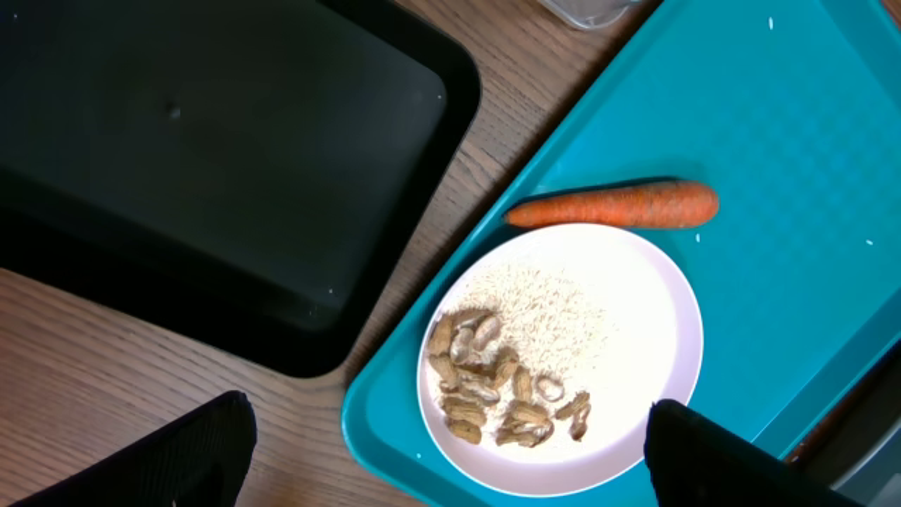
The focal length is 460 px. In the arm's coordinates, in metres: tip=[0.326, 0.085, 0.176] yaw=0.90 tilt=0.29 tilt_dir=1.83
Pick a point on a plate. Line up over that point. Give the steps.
Plate: at (655, 351)
Where the gripper would land: (399, 251)
Gap right in the image ≈ 0.172 m
Gap up in the image ≈ -0.077 m
Image right, in the arm's axes = (cos(yaw), sin(yaw)) = (cos(0.90), sin(0.90)) = (0.622, 0.783)
Image up, in the arm's axes = (-sin(yaw), cos(yaw)) = (-0.783, 0.622)
Move = gap right × image right + gap up × image up = 0.172 × (0.622, 0.783) + (-0.077) × (-0.783, 0.622) = (0.167, 0.087) m
New position = tip + move = (0.326, 0.085) + (0.167, 0.087) = (0.493, 0.172) m
Length of the move = √(0.167² + 0.087²) = 0.188 m
Lined up before the move (within 0.02 m)? 0.188 ≥ 0.02, so no
